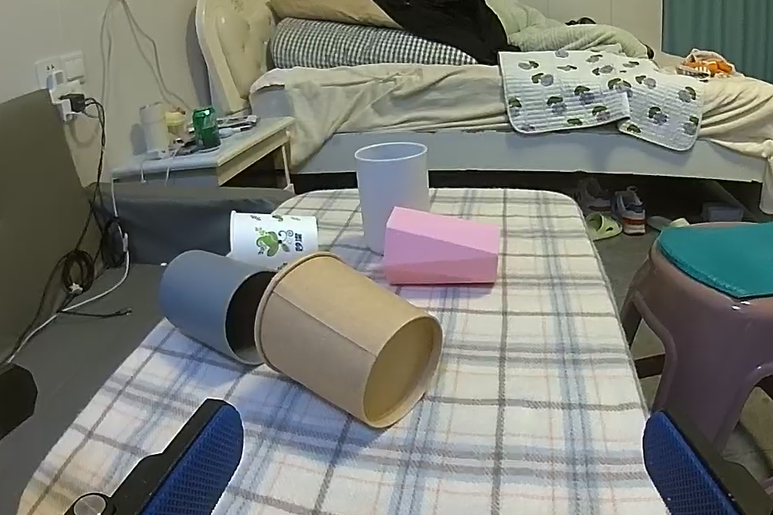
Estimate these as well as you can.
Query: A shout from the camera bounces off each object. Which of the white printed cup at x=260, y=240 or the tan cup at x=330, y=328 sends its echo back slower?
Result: the white printed cup
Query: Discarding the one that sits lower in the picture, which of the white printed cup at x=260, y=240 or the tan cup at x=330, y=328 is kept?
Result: the white printed cup
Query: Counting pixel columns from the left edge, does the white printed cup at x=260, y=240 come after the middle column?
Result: no
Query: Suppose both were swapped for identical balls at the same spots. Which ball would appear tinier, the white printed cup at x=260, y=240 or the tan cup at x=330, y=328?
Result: the white printed cup
